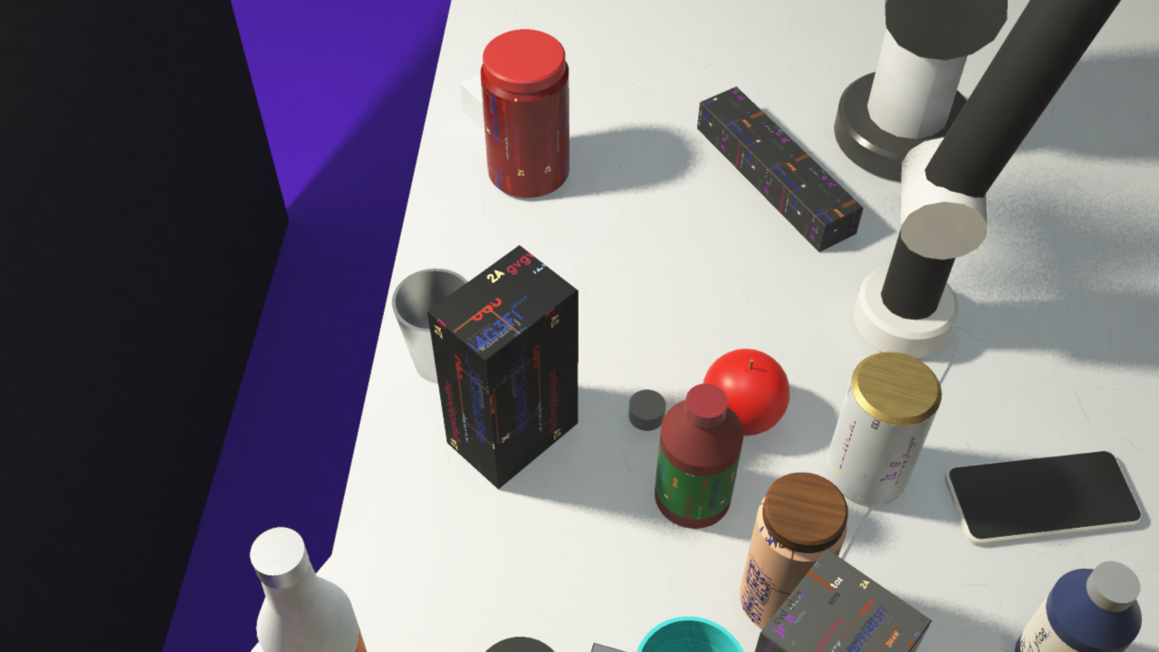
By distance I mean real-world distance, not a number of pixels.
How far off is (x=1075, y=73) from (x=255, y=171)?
115.9cm

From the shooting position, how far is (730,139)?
119.9 centimetres

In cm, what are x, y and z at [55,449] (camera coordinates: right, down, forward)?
(-53.5, 12.6, 125.9)

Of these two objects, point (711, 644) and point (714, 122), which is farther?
point (714, 122)

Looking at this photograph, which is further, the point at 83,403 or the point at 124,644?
the point at 124,644

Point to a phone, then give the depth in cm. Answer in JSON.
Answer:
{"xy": [1042, 497], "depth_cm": 97.7}

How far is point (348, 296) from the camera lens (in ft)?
6.43

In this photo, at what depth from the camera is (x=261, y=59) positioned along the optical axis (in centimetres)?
231.3

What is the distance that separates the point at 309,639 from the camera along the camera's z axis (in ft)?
2.43

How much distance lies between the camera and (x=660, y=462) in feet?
3.05

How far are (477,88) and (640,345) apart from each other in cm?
33.3

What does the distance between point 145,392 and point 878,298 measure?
89.4 centimetres

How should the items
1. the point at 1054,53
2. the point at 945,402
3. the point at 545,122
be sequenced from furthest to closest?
the point at 545,122 > the point at 945,402 > the point at 1054,53

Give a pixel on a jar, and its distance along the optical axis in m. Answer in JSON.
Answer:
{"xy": [790, 540], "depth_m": 0.804}

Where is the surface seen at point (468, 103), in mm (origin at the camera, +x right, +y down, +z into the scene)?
(-112, -224, 1241)

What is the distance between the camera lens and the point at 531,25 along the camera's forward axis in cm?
134.9

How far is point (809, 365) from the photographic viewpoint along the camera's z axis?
1.06 m

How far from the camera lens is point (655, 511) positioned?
97.5 centimetres

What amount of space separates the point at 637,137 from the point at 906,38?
0.28m
